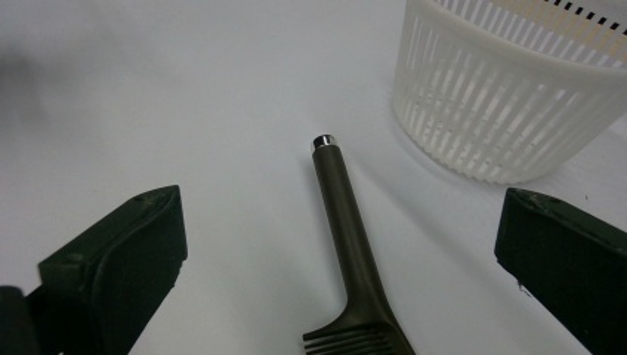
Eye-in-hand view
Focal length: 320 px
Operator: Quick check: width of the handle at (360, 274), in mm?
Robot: 17mm.
